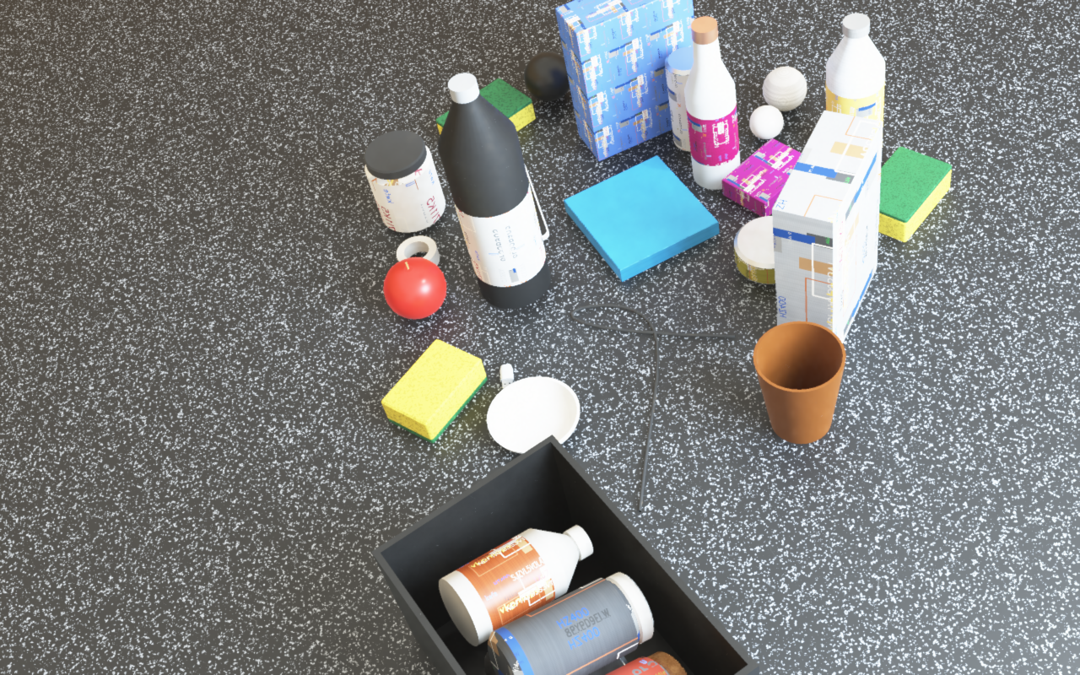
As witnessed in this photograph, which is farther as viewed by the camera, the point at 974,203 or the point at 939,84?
the point at 939,84

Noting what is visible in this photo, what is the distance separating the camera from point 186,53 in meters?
2.04

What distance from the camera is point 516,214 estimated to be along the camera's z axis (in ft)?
4.85

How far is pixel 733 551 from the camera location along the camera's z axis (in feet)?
4.34

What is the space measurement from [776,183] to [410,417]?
21.00 inches

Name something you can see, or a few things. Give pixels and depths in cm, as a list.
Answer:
- sponge [434,391]: 147.3 cm

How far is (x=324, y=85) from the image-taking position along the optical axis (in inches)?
75.91

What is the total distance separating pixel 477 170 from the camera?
4.636 ft

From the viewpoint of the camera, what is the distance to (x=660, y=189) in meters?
1.64

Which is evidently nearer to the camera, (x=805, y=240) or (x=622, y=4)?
(x=805, y=240)

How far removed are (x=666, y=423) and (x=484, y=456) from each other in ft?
0.66

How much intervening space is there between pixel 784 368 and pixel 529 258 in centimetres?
32.8

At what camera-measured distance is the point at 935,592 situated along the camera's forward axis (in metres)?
1.26

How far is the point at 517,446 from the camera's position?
144.2 centimetres

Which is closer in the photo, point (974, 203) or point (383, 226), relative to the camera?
point (974, 203)

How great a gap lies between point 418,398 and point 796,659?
1.638ft

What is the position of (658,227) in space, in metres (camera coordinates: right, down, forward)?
(0.144, -0.134, 1.601)

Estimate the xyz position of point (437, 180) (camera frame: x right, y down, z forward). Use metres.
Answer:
(-0.130, -0.199, 1.677)
